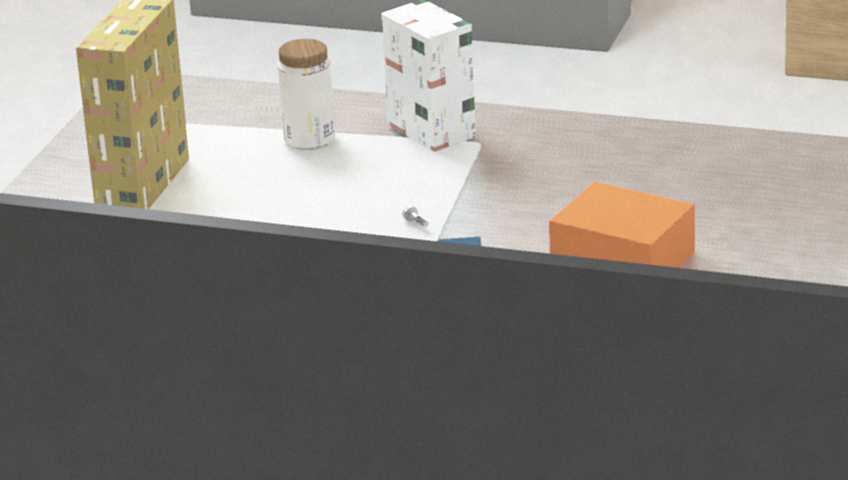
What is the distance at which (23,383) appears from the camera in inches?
106.71

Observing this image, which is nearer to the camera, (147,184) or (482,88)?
(147,184)

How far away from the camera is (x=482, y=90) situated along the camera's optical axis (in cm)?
499.0

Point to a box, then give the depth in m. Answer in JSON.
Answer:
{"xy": [429, 75], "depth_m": 3.259}

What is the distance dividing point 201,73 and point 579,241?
7.277ft

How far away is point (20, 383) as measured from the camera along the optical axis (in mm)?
2712

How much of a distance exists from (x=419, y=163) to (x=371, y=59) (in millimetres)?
1871

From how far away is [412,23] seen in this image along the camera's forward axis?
3.274 metres

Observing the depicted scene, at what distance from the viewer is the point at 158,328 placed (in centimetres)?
262.5

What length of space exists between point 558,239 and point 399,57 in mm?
407

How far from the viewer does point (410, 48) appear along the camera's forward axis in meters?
3.276

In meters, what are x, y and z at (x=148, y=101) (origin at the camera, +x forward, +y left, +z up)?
(3.174, 0.325, 0.163)

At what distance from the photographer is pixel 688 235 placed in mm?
3033

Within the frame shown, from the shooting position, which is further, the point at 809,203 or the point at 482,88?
the point at 482,88

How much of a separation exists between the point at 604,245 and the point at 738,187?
280mm

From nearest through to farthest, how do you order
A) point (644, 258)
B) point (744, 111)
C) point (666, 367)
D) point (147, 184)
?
point (666, 367) < point (644, 258) < point (147, 184) < point (744, 111)

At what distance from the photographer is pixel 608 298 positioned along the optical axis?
245.1cm

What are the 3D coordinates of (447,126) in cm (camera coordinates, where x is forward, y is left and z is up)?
(330.4, -2.9, 13.9)
